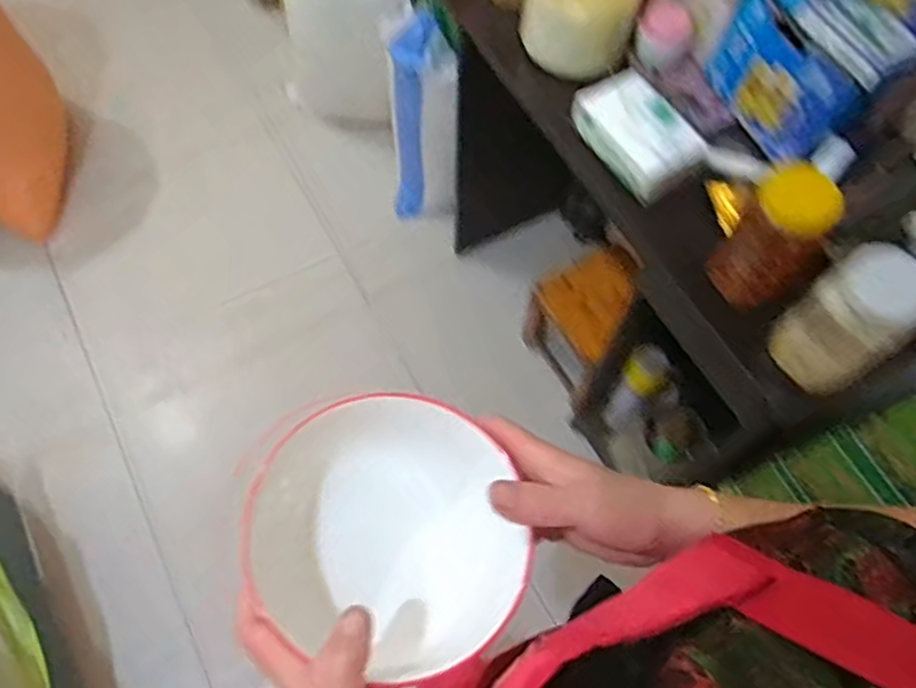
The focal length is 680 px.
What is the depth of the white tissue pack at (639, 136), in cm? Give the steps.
Edges: (592, 84), (680, 182)
Real size ≈ 16.2 cm
Apparent size = sqrt((680 - 592)^2 + (182 - 84)^2) = 132 px
Distance = focal length * real size / apparent size = 680 * 16.2 / 132 = 83.5 cm
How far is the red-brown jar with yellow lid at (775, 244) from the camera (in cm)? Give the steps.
Edges: (820, 170), (732, 306)
Real size ≈ 17.1 cm
Apparent size = sqrt((820 - 732)^2 + (306 - 170)^2) = 162 px
Distance = focal length * real size / apparent size = 680 * 17.1 / 162 = 71.8 cm
